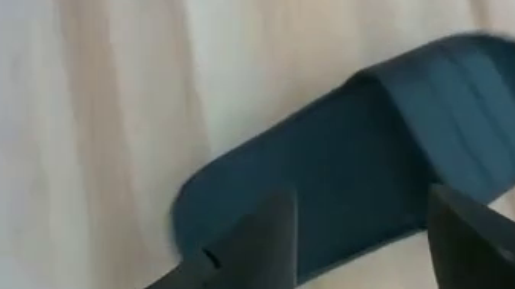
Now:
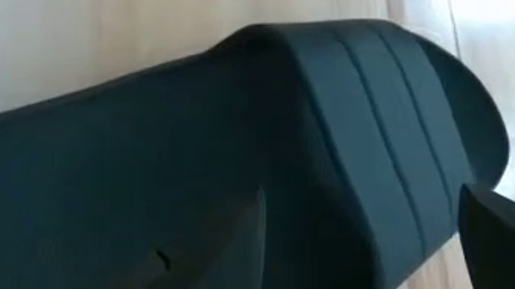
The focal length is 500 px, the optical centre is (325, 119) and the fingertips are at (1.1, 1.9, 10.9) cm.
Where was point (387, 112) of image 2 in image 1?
[454, 107]
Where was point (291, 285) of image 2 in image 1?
[411, 217]
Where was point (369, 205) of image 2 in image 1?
[447, 170]
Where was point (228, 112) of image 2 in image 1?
[355, 121]
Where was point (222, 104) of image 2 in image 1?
[351, 116]
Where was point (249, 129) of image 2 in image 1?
[369, 129]
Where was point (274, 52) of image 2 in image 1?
[374, 83]
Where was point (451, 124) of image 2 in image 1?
[512, 106]
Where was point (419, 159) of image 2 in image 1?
[483, 135]
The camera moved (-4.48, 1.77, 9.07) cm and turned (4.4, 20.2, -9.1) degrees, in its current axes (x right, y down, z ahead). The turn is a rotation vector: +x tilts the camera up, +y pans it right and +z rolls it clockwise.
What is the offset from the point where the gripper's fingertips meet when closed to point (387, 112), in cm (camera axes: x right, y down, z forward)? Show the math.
Same point in image 1: (454, 107)
Lens distortion: small
Corrected for the turn = (454, 107) rotated by (-4.4, -20.2, 9.1) degrees = (273, 152)
Disparity in x = 273 - 387 = -114 px
Pixels from centre = 273 - 325 = -52 px
Depth = (focal length · move right - pixels from centre · move ahead) / disparity = (500 · (-4.48) - (-52) · 9.07) / (-114) = (-2240 - (-471.64)) / (-114) = -1768.36 / (-114) = 15.5 cm
Right of the camera = (x - centre x) · depth / focal length = (387 - 325) · 15.5 / 500 = 1.9 cm
Down from the camera = (y - centre y) · depth / focal length = (112 - 119) · 15.5 / 500 = -0.2 cm
From the fingertips = (right, down, depth) - fingertips = (1.9, -0.2, 15.5) - (1.1, 1.9, 10.9) = (0.8, -2.1, 4.6) cm
Between the fingers? no
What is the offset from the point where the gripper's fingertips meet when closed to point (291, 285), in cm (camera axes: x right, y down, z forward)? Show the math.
Same point in image 1: (411, 217)
Lens distortion: small
Corrected for the turn = (411, 217) rotated by (-4.4, -20.2, 9.1) degrees = (213, 257)
Disparity in x = 213 - 291 = -78 px
Pixels from centre = 213 - 325 = -112 px
Depth = (focal length · move right - pixels from centre · move ahead) / disparity = (500 · (-4.48) - (-112) · 9.07) / (-78) = (-2240 - (-1015.84)) / (-78) = -1224.16 / (-78) = 15.7 cm
Right of the camera = (x - centre x) · depth / focal length = (291 - 325) · 15.7 / 500 = -1.1 cm
Down from the camera = (y - centre y) · depth / focal length = (285 - 119) · 15.7 / 500 = 5.2 cm
From the fingertips = (right, down, depth) - fingertips = (-1.1, 5.2, 15.7) - (1.1, 1.9, 10.9) = (-2.2, 3.3, 4.8) cm
Between the fingers? no
